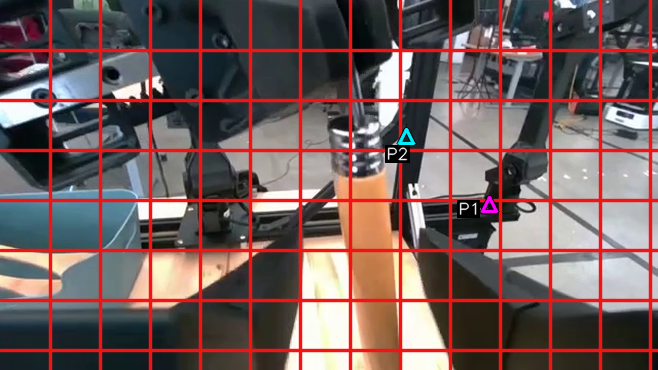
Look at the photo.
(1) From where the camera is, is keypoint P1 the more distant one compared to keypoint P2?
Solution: yes
